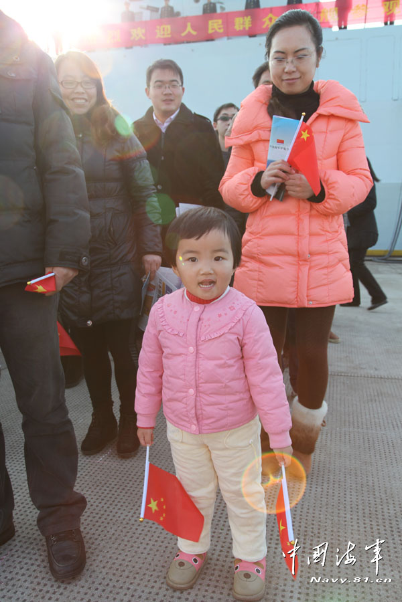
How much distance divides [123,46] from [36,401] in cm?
1000

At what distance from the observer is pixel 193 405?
49.3 inches

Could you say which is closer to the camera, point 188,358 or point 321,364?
point 188,358

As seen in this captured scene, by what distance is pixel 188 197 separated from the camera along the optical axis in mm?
2668

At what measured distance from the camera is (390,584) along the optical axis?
4.52 feet

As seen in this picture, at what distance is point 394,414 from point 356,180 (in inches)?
58.0

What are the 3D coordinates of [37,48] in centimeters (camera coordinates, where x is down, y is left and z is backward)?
(-77, 50, -137)

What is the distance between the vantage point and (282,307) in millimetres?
1832

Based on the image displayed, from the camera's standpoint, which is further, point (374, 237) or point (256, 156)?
point (374, 237)

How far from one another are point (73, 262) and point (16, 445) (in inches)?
52.7

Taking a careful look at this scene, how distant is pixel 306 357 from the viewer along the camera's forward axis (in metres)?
1.80

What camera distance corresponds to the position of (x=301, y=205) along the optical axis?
1.69 metres

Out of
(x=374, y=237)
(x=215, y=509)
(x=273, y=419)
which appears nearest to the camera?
(x=273, y=419)

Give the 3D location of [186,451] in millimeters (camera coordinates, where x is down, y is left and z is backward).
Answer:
(446, 43, -1331)

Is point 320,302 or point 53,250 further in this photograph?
point 320,302

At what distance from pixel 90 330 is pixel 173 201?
95 centimetres

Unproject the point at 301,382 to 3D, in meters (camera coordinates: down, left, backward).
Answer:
(0.34, -0.41, -1.85)

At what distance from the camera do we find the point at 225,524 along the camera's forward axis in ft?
5.49

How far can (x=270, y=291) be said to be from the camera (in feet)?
5.74

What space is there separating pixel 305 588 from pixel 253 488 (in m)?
0.36

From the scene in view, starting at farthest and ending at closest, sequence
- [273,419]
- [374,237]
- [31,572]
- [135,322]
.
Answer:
[374,237], [135,322], [31,572], [273,419]

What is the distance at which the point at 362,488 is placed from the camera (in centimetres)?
187

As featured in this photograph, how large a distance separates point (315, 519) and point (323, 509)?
0.07m
